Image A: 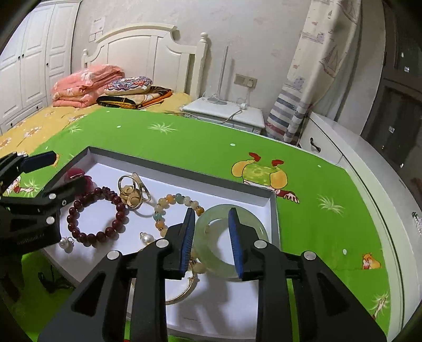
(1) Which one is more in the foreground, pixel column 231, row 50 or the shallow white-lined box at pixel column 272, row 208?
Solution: The shallow white-lined box at pixel column 272, row 208.
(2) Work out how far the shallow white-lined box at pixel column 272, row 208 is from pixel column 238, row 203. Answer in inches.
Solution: ~2 in
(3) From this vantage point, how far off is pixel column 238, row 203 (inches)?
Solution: 8 in, roughly.
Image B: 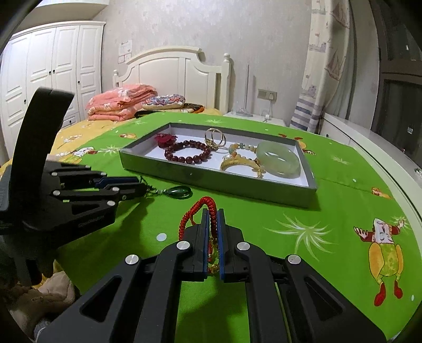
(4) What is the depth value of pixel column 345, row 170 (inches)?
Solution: Approximately 11 in.
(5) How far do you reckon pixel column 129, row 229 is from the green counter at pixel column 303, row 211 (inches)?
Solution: Close to 8 in.
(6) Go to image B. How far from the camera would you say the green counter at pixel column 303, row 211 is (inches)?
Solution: Estimated at 7 in.
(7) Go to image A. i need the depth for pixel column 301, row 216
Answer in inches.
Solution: Roughly 8 in.
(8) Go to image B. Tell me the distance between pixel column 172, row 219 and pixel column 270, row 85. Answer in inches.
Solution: That's roughly 57 in.
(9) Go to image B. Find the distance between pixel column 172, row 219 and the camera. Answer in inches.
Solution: About 7 in.
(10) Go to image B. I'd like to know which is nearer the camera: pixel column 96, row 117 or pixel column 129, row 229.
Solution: Pixel column 129, row 229 is in front.
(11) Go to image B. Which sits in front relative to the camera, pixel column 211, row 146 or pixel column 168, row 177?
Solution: It's pixel column 168, row 177.
